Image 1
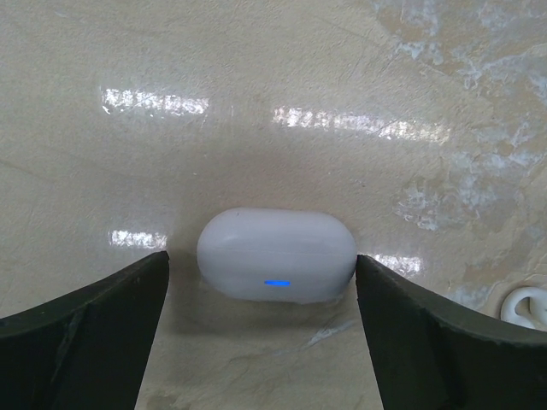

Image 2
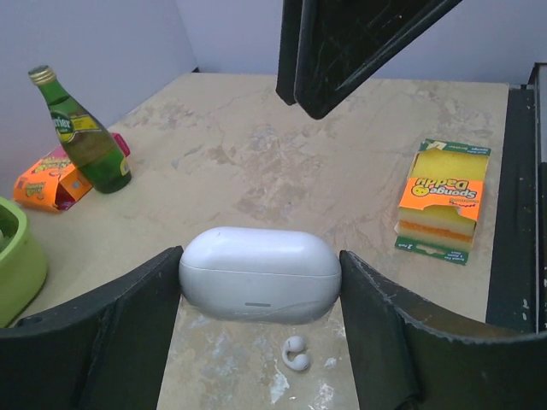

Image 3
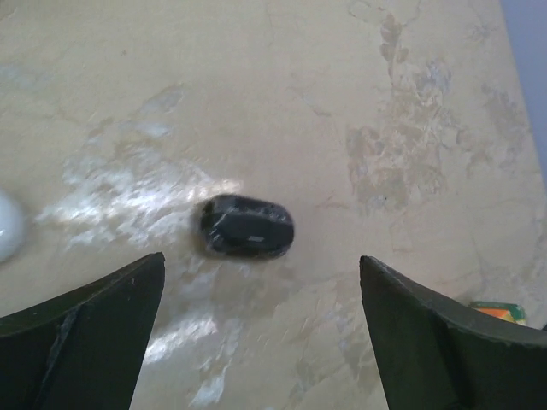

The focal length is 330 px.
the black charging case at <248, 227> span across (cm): 3.9
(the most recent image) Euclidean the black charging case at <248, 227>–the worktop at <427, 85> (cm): 29.0
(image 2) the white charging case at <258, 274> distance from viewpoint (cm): 12.7
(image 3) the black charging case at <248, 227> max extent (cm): 6.4
